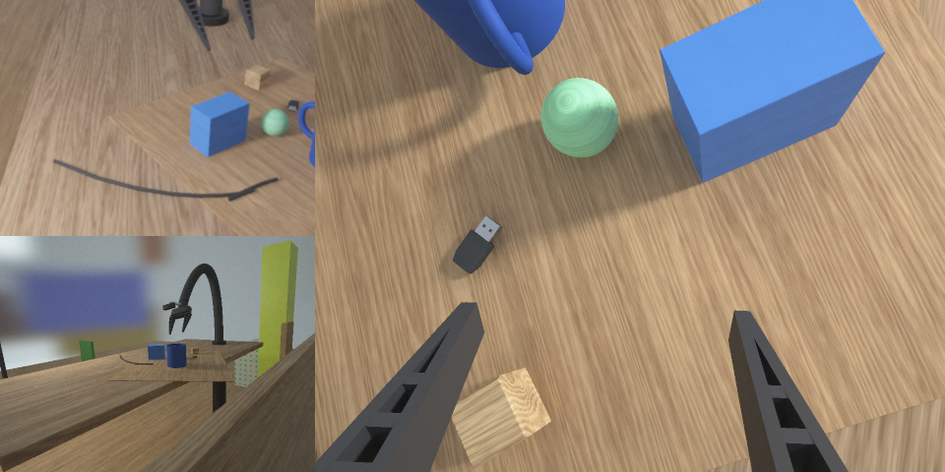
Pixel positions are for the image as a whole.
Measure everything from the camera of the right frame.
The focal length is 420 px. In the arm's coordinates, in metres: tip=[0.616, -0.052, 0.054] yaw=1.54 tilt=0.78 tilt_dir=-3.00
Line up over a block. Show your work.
Block: at (498, 416)
Going straight down, the gripper lands at: (655, 316)
Offset right in the picture ≈ -0.071 m
Offset up in the picture ≈ -0.050 m
Picture right, in the arm's axes = (cos(yaw), sin(yaw)) = (cos(1.54), sin(1.54)) = (0.031, 1.000)
Picture up, in the arm's axes = (-sin(yaw), cos(yaw)) = (-1.000, 0.031)
Move = offset right · picture right + offset up · picture up = -0.071 · (0.031, 1.000) + (-0.050) · (-1.000, 0.031) = (0.048, -0.073) m
Target = tip + move = (0.616, -0.052) + (0.048, -0.073) = (0.664, -0.125) m
Distance to move = √(0.048² + (-0.073)²) = 0.087 m
Lined up before the move (within 0.02 m)? 0.087 ≥ 0.02, so no
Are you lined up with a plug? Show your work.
Plug: at (476, 244)
Going straight down, the gripper lands at: (655, 316)
Offset right in the picture ≈ -0.106 m
Offset up in the picture ≈ 0.038 m
Picture right, in the arm's axes = (cos(yaw), sin(yaw)) = (cos(1.54), sin(1.54)) = (0.031, 1.000)
Picture up, in the arm's axes = (-sin(yaw), cos(yaw)) = (-1.000, 0.031)
Move = offset right · picture right + offset up · picture up = -0.106 · (0.031, 1.000) + 0.038 · (-1.000, 0.031) = (-0.041, -0.105) m
Target = tip + move = (0.616, -0.052) + (-0.041, -0.105) = (0.575, -0.157) m
Distance to move = √((-0.041)² + (-0.105)²) = 0.113 m
Lined up (within 0.02 m)? 0.113 ≥ 0.02, so no
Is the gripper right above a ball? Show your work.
Ball: at (579, 117)
Going straight down, the gripper lands at: (655, 316)
Offset right in the picture ≈ -0.036 m
Offset up in the picture ≈ 0.099 m
Picture right, in the arm's axes = (cos(yaw), sin(yaw)) = (cos(1.54), sin(1.54)) = (0.031, 1.000)
Picture up, in the arm's axes = (-sin(yaw), cos(yaw)) = (-1.000, 0.031)
Move = offset right · picture right + offset up · picture up = -0.036 · (0.031, 1.000) + 0.099 · (-1.000, 0.031) = (-0.100, -0.033) m
Target = tip + move = (0.616, -0.052) + (-0.100, -0.033) = (0.516, -0.085) m
Distance to move = √((-0.100)² + (-0.033)²) = 0.105 m
Lined up (within 0.02 m)? 0.105 ≥ 0.02, so no
